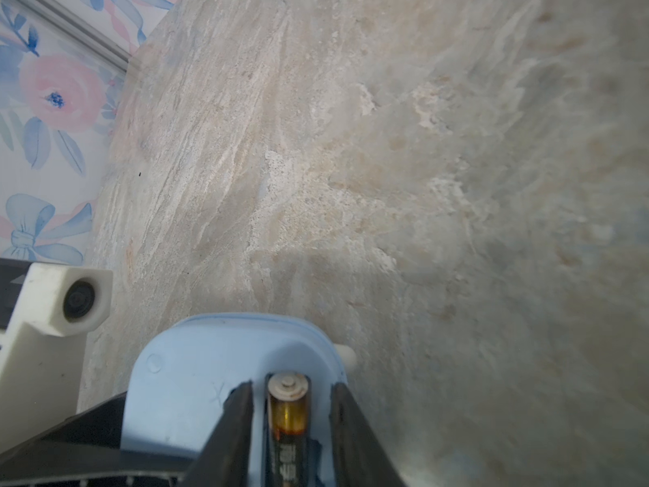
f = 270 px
Measure how far the point at (238, 441) and the point at (242, 85) are from each other. [centimetres] 26.8 centimeters
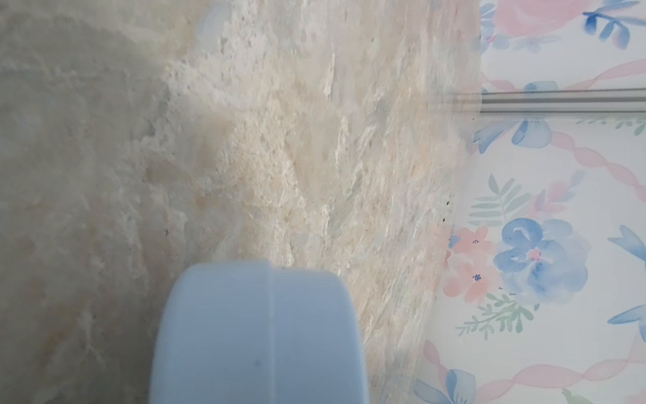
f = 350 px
Measure how far the point at (221, 191) and the point at (268, 97) are from each other. [centimetres] 4.5 centimeters
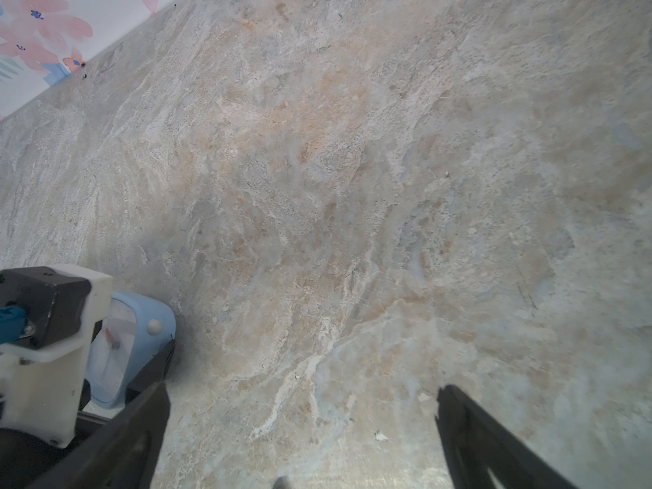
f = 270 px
Measure how far the point at (339, 379) and the point at (622, 391) are from each other. [centimetres] 18.3 centimeters
